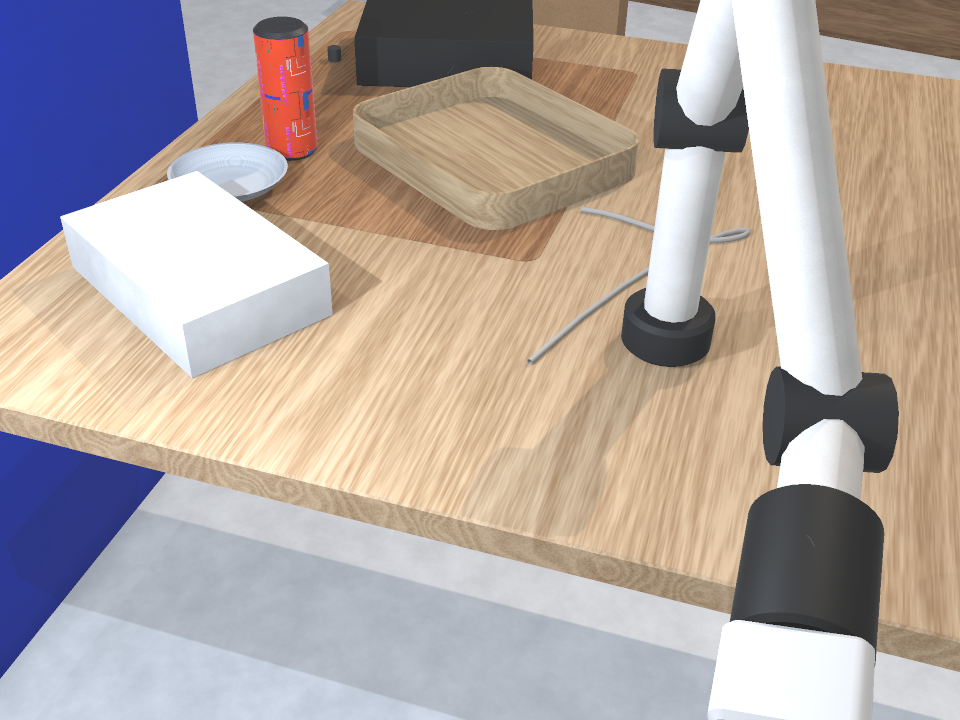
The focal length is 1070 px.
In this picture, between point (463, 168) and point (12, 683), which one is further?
point (12, 683)

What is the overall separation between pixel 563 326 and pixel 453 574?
0.872 meters

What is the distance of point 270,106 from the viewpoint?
106.3cm

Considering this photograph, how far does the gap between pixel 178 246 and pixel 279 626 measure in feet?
2.827

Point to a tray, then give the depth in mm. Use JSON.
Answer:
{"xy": [495, 146], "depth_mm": 1129}

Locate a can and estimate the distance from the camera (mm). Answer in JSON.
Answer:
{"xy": [286, 86], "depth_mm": 1047}

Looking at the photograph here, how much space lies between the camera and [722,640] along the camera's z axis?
1.574ft

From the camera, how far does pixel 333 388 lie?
0.808 m

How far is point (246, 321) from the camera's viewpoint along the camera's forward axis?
0.823m

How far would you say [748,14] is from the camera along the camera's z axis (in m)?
0.549

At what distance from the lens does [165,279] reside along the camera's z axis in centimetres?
82.8

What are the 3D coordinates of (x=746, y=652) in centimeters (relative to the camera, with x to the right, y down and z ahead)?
(11.7, 12.8, 47.0)

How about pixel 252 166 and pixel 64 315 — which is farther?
pixel 252 166

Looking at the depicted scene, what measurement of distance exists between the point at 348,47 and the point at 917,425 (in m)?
0.865

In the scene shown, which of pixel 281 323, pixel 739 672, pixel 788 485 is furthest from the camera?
pixel 281 323

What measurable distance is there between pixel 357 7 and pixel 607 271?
0.717 meters

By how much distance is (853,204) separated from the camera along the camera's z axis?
1052 mm

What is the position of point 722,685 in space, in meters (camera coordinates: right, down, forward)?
(0.105, 0.141, 0.462)

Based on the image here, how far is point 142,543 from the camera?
5.582ft
